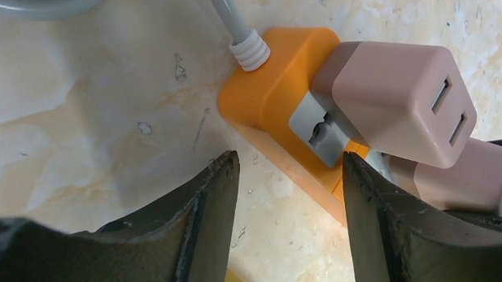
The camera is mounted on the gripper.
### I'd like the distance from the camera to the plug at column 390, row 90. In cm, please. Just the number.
10.5

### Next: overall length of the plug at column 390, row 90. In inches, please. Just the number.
2.3

